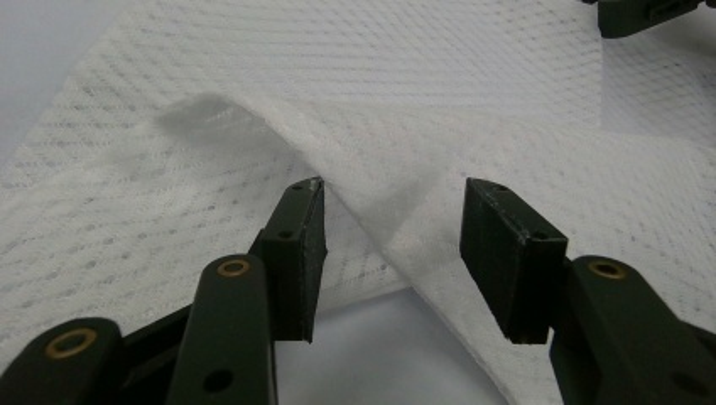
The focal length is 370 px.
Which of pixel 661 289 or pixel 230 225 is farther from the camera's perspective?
pixel 661 289

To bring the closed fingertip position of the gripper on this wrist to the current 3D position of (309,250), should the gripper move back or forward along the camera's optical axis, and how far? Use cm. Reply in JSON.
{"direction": "back", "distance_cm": 3.0}

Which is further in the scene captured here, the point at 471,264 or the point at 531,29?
the point at 531,29

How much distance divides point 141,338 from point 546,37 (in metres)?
0.224

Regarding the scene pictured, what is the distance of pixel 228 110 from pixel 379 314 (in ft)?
0.289

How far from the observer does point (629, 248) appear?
16.0cm

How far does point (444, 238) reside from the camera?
0.440 feet

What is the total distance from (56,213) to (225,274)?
0.074 metres

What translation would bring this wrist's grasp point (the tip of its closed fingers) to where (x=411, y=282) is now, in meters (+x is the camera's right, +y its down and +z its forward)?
(0.009, 0.020, 0.013)

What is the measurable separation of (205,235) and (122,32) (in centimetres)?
8.3

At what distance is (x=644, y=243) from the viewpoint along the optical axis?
0.536ft

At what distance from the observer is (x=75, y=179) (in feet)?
0.365

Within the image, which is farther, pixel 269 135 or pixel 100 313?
pixel 269 135

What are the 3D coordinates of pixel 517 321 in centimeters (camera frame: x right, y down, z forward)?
(3.3, 2.5, 7.7)

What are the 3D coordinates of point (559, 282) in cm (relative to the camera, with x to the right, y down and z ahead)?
(4.1, 1.6, 7.4)

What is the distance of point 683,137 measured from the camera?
201mm

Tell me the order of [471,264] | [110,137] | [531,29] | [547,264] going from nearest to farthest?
[547,264]
[471,264]
[110,137]
[531,29]

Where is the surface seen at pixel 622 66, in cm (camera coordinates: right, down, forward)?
(15.1, -7.8, 20.7)

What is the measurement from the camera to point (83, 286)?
102 mm

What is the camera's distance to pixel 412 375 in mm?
116

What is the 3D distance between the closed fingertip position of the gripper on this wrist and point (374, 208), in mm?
22

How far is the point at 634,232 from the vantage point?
164mm

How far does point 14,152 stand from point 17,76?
27 millimetres

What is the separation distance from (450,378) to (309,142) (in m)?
0.094

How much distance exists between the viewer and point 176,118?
0.411 ft

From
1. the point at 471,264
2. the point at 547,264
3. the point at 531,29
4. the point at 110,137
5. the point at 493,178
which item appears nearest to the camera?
the point at 547,264

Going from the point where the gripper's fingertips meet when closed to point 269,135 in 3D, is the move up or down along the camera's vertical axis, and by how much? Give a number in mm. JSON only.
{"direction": "up", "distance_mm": 32}
